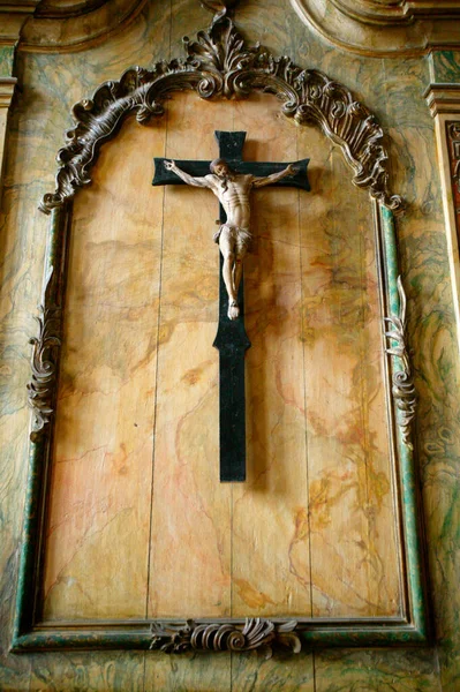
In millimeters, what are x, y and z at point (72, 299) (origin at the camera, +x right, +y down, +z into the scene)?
(-712, -210, 2967)

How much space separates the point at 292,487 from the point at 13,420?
1.22 m

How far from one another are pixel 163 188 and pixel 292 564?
179 centimetres

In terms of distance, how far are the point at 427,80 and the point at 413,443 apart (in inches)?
72.1

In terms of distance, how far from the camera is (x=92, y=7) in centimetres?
327

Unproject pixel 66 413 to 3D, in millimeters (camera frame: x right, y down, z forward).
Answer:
(-702, 289, 2824)

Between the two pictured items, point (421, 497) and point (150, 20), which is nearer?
point (421, 497)

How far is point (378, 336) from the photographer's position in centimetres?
298

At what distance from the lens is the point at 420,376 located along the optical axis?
2922 millimetres

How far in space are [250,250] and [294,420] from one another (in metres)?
0.81

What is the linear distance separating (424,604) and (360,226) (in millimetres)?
1683

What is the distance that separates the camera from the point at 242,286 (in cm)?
297

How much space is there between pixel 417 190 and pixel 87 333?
1.71 meters

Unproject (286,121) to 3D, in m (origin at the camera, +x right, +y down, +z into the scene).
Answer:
(0.28, -1.11, 3.25)

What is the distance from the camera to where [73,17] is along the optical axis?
129 inches

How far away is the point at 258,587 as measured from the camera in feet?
8.73

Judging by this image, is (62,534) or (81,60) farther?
(81,60)

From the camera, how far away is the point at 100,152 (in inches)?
124

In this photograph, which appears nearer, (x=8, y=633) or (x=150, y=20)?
(x=8, y=633)

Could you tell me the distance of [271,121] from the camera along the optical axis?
325 cm

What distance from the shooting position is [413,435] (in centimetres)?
283
